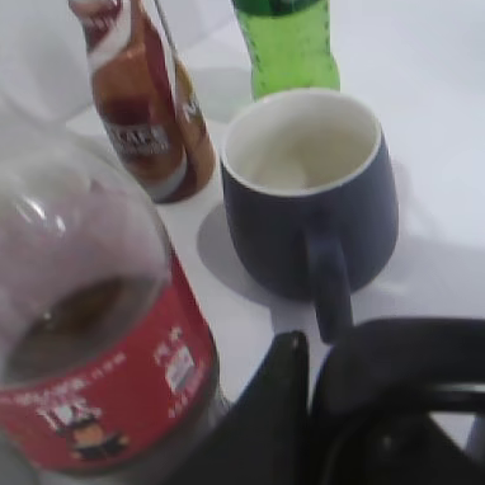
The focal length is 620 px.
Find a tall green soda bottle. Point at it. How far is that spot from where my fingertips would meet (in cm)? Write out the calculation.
Where the fingertips would meet: pixel (324, 398), depth ≈ 12.0 cm
Tall green soda bottle: pixel (278, 6), depth ≈ 38.0 cm
Forward = object depth − fingertip depth = 38.0 − 12.0 = 26.0 cm
Right of the fingertips ≈ -2.2 cm
Down from the fingertips ≈ -16.1 cm
Total distance = √(forward² + right² + down²) = √(26.0² + (-2.2)² + (-16.1)²) = 30.7 cm
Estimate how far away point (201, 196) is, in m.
0.410
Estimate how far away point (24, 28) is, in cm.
43.4
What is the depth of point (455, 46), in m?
0.480
